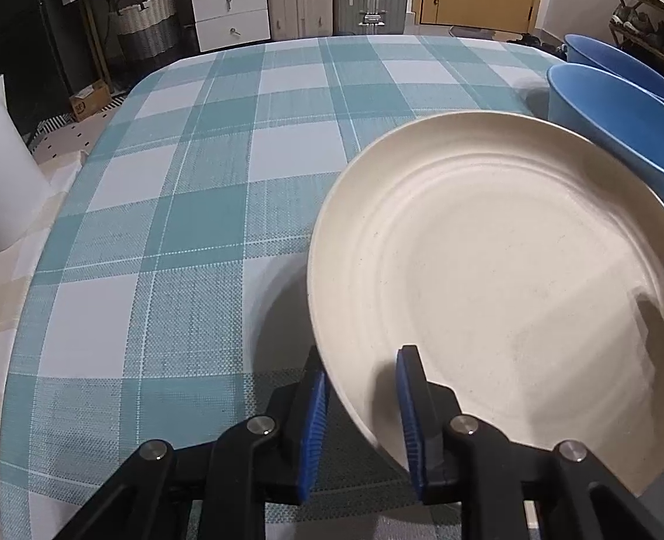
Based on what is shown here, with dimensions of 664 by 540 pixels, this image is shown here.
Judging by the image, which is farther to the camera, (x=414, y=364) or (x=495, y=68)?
(x=495, y=68)

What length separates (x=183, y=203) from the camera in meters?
0.29

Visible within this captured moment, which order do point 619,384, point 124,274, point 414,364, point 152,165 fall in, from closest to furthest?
point 414,364 → point 619,384 → point 124,274 → point 152,165

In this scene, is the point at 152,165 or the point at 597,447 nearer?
the point at 597,447

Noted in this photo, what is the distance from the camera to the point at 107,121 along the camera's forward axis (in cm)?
151.3

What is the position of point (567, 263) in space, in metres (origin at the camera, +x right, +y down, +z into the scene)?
(0.137, -0.003, 0.178)

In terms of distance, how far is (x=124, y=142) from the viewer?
1.183 ft

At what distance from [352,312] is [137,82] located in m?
2.26

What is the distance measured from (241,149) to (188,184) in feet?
0.21

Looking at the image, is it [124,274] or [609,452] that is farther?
[124,274]

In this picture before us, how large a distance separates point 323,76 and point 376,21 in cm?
168.0

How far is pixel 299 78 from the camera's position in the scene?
42.3 centimetres

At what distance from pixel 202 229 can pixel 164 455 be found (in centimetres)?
22.3

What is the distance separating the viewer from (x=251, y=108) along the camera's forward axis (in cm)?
37.8

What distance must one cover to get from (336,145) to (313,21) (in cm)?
180.6

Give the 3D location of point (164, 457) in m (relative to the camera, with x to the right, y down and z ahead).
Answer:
(-0.038, 0.041, 0.066)

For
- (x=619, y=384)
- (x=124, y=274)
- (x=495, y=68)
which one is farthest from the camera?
(x=495, y=68)

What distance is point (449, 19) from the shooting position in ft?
7.20

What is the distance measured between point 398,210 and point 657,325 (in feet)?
0.59

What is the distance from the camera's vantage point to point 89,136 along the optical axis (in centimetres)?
144.6

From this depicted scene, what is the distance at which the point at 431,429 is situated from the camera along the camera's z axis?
0.253ft

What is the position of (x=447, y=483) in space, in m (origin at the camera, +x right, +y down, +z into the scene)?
(0.023, 0.046, 0.063)

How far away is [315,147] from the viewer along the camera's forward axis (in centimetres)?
32.6
